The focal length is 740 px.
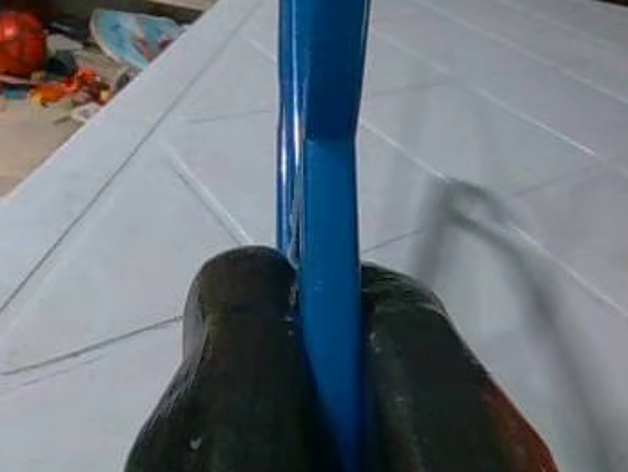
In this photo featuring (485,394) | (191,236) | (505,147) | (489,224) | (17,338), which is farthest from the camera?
(505,147)

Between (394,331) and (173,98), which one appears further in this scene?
(173,98)

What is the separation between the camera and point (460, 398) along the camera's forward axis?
0.066 metres

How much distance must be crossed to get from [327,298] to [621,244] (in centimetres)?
27.6

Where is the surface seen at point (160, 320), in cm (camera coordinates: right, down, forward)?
(-4.6, 2.5, 21.5)

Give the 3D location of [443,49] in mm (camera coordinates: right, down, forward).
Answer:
(91, -131, 525)

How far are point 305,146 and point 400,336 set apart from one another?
25 mm

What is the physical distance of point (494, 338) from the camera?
0.800 ft

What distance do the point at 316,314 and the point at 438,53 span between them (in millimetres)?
466

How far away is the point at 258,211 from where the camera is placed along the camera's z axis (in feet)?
0.920

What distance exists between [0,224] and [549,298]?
194mm

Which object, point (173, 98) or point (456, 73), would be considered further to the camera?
point (456, 73)

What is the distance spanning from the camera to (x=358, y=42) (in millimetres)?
82

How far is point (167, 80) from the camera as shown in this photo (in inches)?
14.79

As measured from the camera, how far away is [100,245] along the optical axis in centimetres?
23.9

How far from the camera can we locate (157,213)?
26.4 centimetres

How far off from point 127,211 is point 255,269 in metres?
0.184

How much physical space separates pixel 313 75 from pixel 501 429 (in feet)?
0.140

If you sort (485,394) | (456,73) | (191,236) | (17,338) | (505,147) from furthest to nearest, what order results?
1. (456,73)
2. (505,147)
3. (191,236)
4. (17,338)
5. (485,394)

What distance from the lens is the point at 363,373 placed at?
0.073 metres

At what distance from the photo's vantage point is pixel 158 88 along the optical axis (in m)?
0.364

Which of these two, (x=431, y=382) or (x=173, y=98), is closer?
(x=431, y=382)

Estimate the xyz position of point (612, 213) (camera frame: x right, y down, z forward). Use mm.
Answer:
(136, -10, 346)
